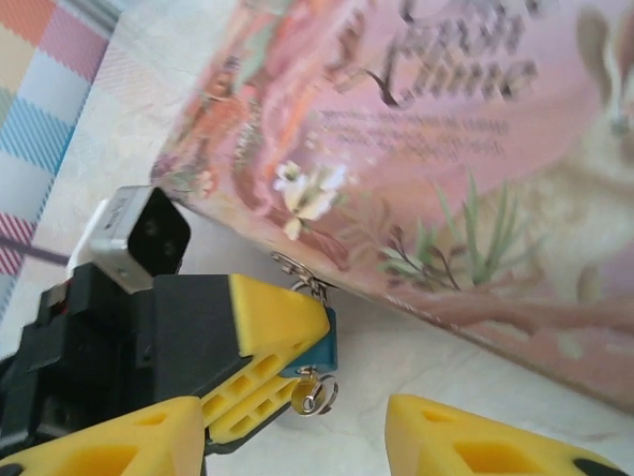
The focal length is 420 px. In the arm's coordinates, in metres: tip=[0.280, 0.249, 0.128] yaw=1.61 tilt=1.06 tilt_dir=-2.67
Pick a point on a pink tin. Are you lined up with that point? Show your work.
Pink tin: pixel (463, 161)
Spot straight below the gripper: (366, 427)
Error right in the picture ~ 0.042 m
Error up in the picture ~ 0.069 m
Picture right, in the arm's axes = (cos(yaw), sin(yaw)) = (cos(1.61), sin(1.61)) = (-0.039, 0.999)
Picture up, in the arm's axes = (-sin(yaw), cos(yaw)) = (-0.999, -0.039)
Move = error right * picture right + error up * picture up = 0.042 * (-0.039, 0.999) + 0.069 * (-0.999, -0.039) = (-0.071, 0.039) m
New position = tip + move = (0.280, 0.249) + (-0.071, 0.039) = (0.209, 0.288) m
Length of the move = sqrt((-0.071)**2 + 0.039**2) = 0.081 m
Lined up (within 0.02 m)? 0.081 >= 0.02, so no
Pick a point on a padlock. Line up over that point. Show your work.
Padlock: pixel (320, 352)
Spot straight below the gripper: (366, 427)
Error right in the picture ~ -0.027 m
Error up in the picture ~ 0.030 m
Picture right, in the arm's axes = (cos(yaw), sin(yaw)) = (cos(1.61), sin(1.61)) = (-0.039, 0.999)
Picture up, in the arm's axes = (-sin(yaw), cos(yaw)) = (-0.999, -0.039)
Move = error right * picture right + error up * picture up = -0.027 * (-0.039, 0.999) + 0.030 * (-0.999, -0.039) = (-0.029, -0.028) m
New position = tip + move = (0.280, 0.249) + (-0.029, -0.028) = (0.251, 0.221) m
Length of the move = sqrt((-0.029)**2 + (-0.028)**2) = 0.040 m
Lined up already (within 0.02 m)? 0.040 >= 0.02, so no
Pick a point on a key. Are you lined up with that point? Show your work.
Key: pixel (315, 396)
Spot straight below the gripper: (366, 427)
Error right in the picture ~ -0.042 m
Error up in the picture ~ 0.018 m
Picture right, in the arm's axes = (cos(yaw), sin(yaw)) = (cos(1.61), sin(1.61)) = (-0.039, 0.999)
Picture up, in the arm's axes = (-sin(yaw), cos(yaw)) = (-0.999, -0.039)
Move = error right * picture right + error up * picture up = -0.042 * (-0.039, 0.999) + 0.018 * (-0.999, -0.039) = (-0.016, -0.043) m
New position = tip + move = (0.280, 0.249) + (-0.016, -0.043) = (0.264, 0.206) m
Length of the move = sqrt((-0.016)**2 + (-0.043)**2) = 0.046 m
Lined up (within 0.02 m)? 0.046 >= 0.02, so no
